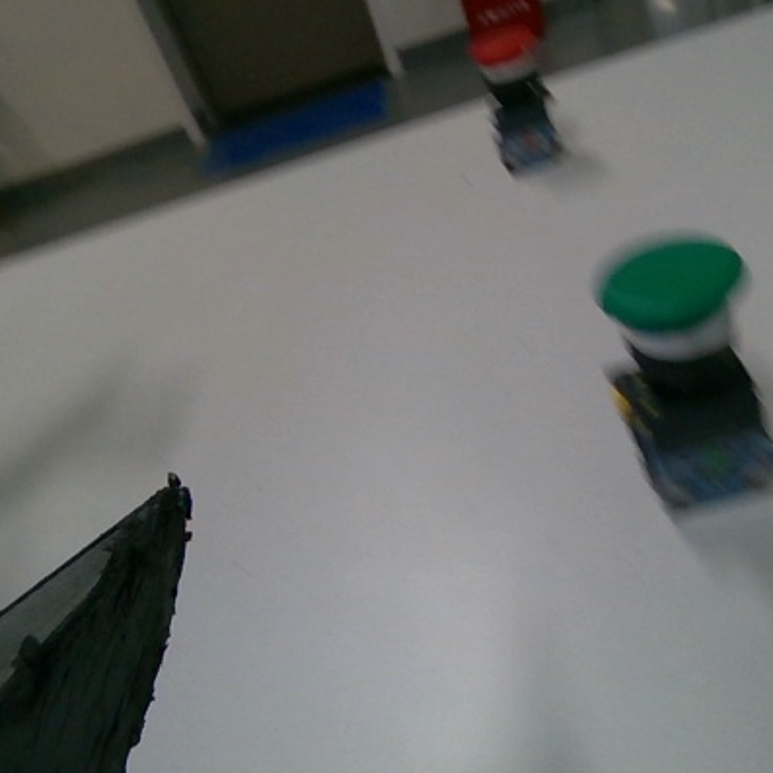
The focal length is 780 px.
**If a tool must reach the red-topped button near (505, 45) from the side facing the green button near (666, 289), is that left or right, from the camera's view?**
right

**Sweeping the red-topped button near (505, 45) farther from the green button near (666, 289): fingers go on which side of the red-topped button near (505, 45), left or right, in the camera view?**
right

